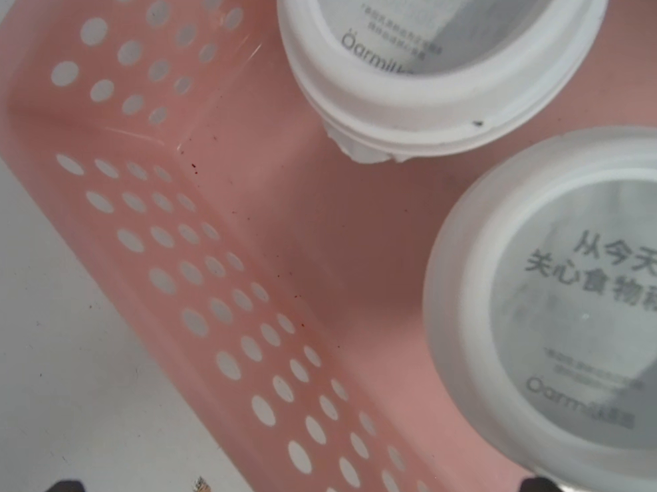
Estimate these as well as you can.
Query: Fingertips to the white-lidded yogurt cup at (x=638, y=293), what's the distance?
A: 3.3 inches
B: 7.0 inches
C: 15.2 inches
D: 32.9 inches
Result: A
